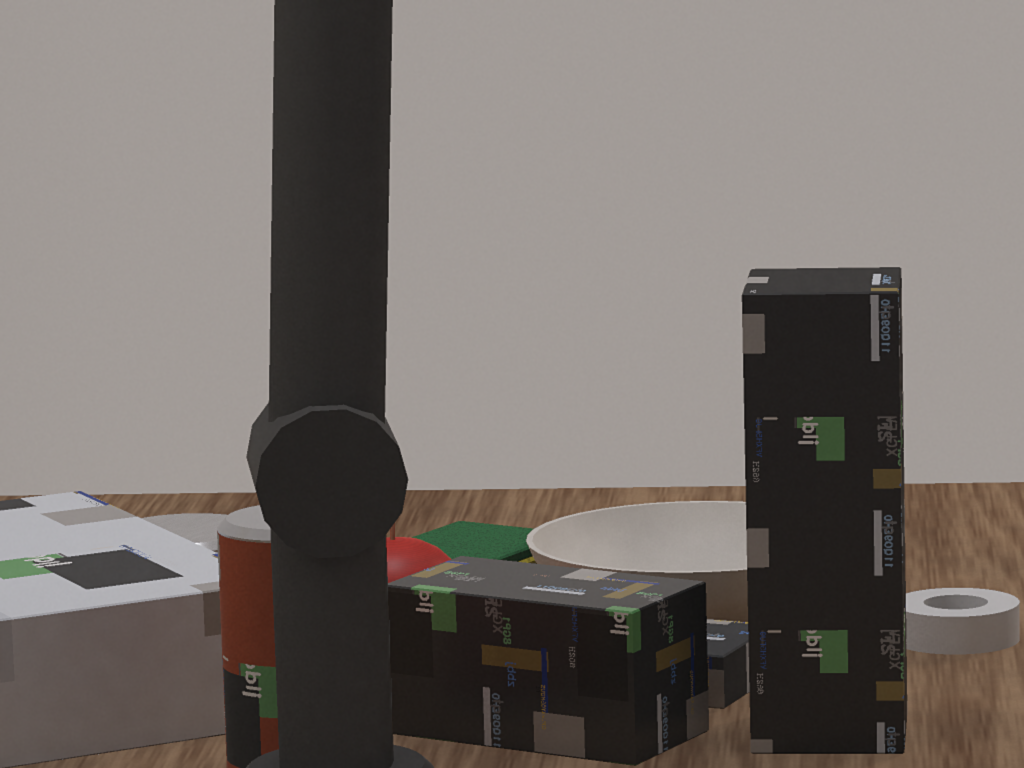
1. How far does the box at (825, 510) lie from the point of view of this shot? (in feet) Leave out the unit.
6.5
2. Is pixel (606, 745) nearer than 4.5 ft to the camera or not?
no
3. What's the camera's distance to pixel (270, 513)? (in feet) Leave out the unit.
5.9
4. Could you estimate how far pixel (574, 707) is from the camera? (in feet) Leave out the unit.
6.5
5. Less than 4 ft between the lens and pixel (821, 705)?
no
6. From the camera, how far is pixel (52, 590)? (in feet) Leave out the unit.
6.7
